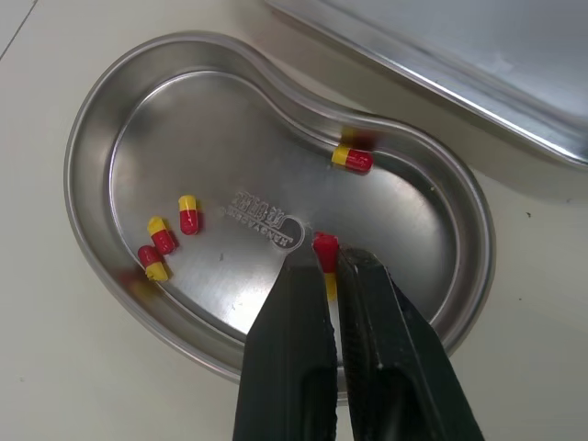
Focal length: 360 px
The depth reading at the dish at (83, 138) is 161 mm.
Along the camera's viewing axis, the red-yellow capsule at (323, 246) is 126 mm out.
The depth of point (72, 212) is 157 mm.
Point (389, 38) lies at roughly 132 mm from the camera.
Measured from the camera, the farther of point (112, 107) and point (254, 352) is point (112, 107).
